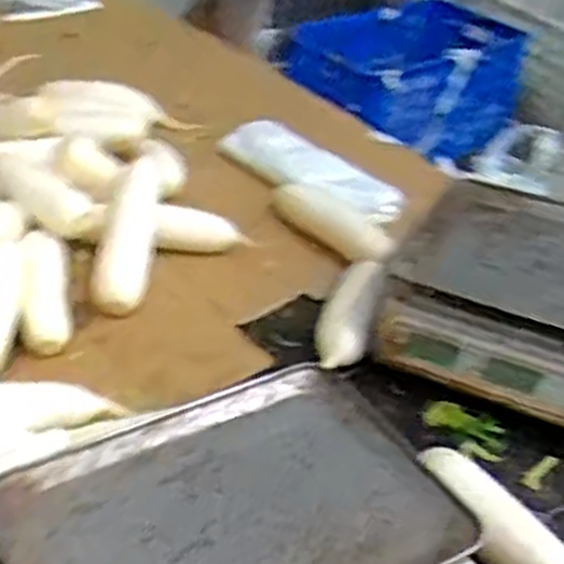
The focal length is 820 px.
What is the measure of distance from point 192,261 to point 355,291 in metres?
0.235

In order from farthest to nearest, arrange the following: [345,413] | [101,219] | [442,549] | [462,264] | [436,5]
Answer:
[436,5] > [101,219] > [462,264] > [345,413] > [442,549]

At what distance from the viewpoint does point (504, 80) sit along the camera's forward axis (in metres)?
2.043

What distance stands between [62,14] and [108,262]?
2.723 ft

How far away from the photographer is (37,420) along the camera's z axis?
2.522 feet

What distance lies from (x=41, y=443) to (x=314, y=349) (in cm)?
31.6

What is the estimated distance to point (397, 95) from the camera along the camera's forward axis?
80.65 inches

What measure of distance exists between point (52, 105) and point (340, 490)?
71.8 cm

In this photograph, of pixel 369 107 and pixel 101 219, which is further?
pixel 369 107

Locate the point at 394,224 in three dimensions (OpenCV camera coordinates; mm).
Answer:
(149, -74, 1142)

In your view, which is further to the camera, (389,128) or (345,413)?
(389,128)

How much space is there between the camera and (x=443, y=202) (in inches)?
37.60

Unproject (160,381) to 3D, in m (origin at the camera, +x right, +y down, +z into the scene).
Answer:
(-0.134, 0.109, 0.883)

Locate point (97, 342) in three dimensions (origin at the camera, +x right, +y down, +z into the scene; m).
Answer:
(-0.209, 0.068, 0.909)

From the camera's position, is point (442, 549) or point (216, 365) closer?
point (442, 549)

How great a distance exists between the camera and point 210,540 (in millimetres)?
599

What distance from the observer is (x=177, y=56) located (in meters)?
1.598

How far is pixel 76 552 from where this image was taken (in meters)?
0.572

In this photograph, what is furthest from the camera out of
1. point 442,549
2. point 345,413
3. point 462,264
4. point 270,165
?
point 270,165

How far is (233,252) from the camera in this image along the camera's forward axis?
1.030 m

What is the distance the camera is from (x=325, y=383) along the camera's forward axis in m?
0.727

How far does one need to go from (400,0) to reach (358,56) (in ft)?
0.831

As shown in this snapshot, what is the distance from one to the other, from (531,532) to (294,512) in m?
0.197
